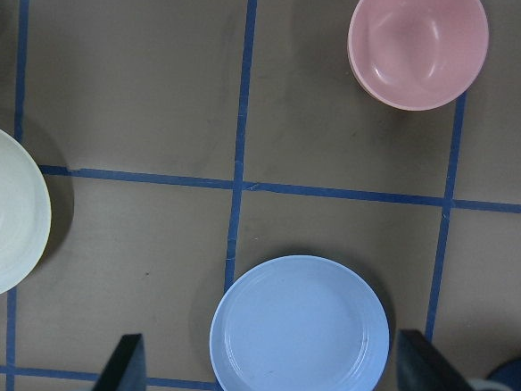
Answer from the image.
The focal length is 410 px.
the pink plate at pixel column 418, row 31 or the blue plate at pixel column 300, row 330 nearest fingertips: the blue plate
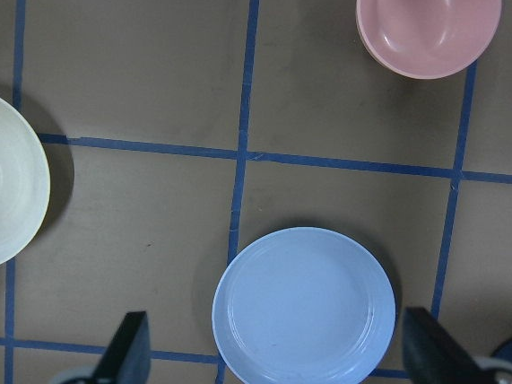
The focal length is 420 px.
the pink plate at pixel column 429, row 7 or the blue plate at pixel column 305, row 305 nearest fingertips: the blue plate
